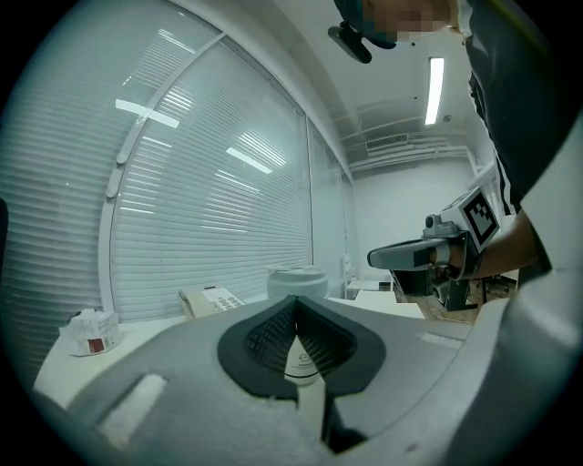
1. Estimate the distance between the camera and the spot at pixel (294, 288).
Somewhere near 161 mm.
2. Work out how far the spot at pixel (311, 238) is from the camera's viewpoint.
The depth is 1069 mm.
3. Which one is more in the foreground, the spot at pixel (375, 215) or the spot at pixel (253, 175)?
The spot at pixel (253, 175), I think.
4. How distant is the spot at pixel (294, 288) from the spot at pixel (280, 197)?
About 704 mm apart.
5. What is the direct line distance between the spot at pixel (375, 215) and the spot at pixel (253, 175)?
My estimate is 2899 mm.
